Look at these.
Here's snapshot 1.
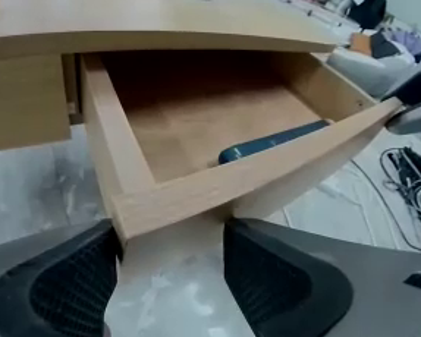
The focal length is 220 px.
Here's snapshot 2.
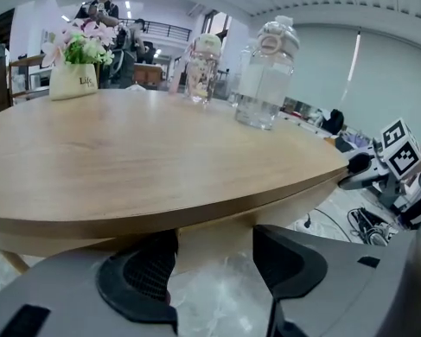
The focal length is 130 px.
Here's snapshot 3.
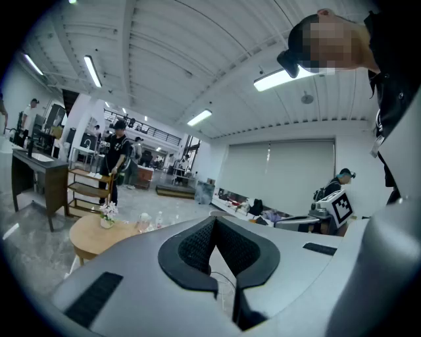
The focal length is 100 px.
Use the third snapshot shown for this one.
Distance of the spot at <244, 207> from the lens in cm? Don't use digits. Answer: two hundred sixty-three centimetres
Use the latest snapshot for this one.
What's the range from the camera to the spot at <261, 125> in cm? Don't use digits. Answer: two hundred fifty-seven centimetres
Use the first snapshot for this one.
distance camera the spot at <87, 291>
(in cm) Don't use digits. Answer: seven centimetres
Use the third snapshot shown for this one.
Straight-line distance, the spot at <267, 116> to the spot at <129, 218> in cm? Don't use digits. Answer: three hundred sixty-three centimetres
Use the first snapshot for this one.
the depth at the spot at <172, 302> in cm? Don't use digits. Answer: forty-three centimetres
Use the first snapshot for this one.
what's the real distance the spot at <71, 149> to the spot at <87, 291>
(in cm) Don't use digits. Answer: fifty-eight centimetres
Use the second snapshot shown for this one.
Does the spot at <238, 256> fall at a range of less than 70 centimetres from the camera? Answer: yep
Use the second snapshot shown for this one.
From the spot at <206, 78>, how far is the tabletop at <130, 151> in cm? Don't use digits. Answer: thirty-one centimetres
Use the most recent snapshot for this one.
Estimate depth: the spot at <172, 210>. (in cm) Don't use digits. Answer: two hundred twenty-eight centimetres
